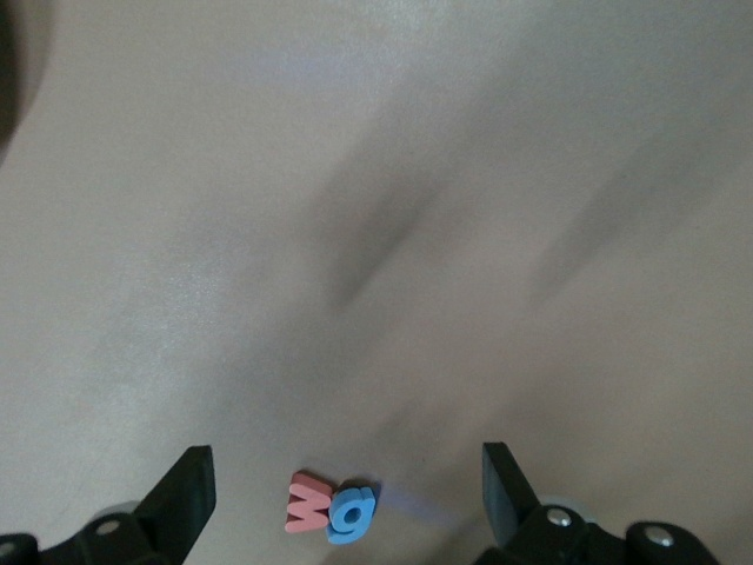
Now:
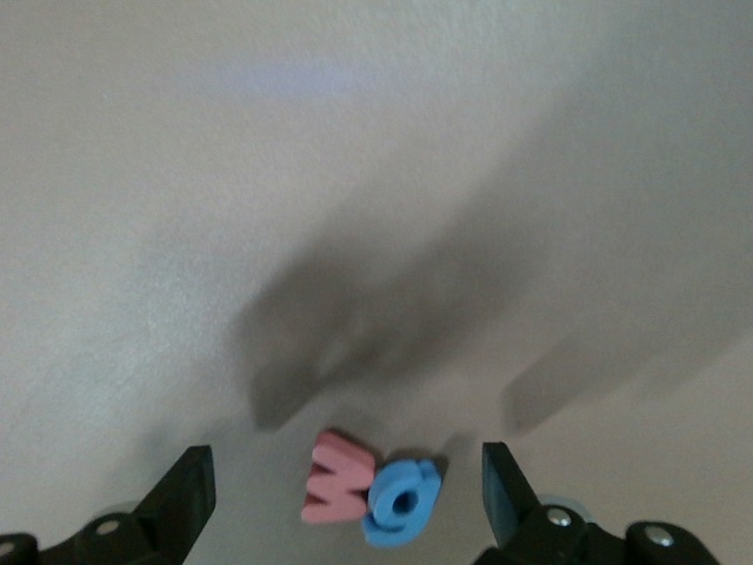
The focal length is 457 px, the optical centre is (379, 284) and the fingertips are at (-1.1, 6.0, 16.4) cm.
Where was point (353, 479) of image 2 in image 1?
[318, 503]
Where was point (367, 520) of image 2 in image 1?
[329, 528]
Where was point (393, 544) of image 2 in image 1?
[347, 541]
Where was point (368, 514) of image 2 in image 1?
[329, 524]
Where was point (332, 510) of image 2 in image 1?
[305, 523]
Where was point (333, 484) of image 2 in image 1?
[305, 507]
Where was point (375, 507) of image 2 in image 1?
[333, 519]
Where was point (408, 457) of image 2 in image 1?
[354, 485]
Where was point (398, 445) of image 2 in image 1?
[347, 477]
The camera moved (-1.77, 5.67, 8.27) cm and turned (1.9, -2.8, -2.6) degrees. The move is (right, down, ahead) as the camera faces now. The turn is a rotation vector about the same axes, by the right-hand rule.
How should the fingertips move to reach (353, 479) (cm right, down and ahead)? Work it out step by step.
Same point in image 1: (318, 503)
Lens distortion: small
Without the rotation = (318, 503) rotated by (-1.9, 2.8, 2.6) degrees = (329, 518)
Parallax in y = 518 - 479 = 39 px
Pixels from centre = 518 - 284 = 234 px
Depth = (focal length * move down - pixels from centre * move ahead) / parallax = (457 * 5.67 - 234 * 8.27) / 39 = (2591.19 - 1935.18) / 39 = 656.01 / 39 = 16.8 cm
Right of the camera = (x - centre x) * depth / focal length = (353 - 379) * 16.8 / 457 = -1.0 cm
Down from the camera = (y - centre y) * depth / focal length = (479 - 284) * 16.8 / 457 = 7.2 cm
From the fingertips = (right, down, depth) - fingertips = (-1.0, 7.2, 16.8) - (-1.1, 6.0, 16.4) = (0.1, 1.2, 0.4) cm
Between the fingers? maybe
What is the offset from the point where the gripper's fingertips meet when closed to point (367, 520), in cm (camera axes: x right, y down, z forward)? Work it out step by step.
Same point in image 1: (329, 528)
Lens distortion: small
Without the rotation = (329, 528) rotated by (-1.9, 2.8, 2.6) degrees = (339, 545)
Parallax in x = 339 - 367 = -28 px
Pixels from centre = 339 - 379 = -40 px
Depth = (focal length * move right - pixels from centre * move ahead) / parallax = (457 * (-1.77) - (-40) * 8.27) / (-28) = (-808.89 - (-330.8)) / (-28) = -478.09 / (-28) = 17.1 cm
Right of the camera = (x - centre x) * depth / focal length = (367 - 379) * 17.1 / 457 = -0.4 cm
Down from the camera = (y - centre y) * depth / focal length = (520 - 284) * 17.1 / 457 = 8.8 cm
From the fingertips = (right, down, depth) - fingertips = (-0.4, 8.8, 17.1) - (-1.1, 6.0, 16.4) = (0.7, 2.8, 0.7) cm
Between the fingers? no
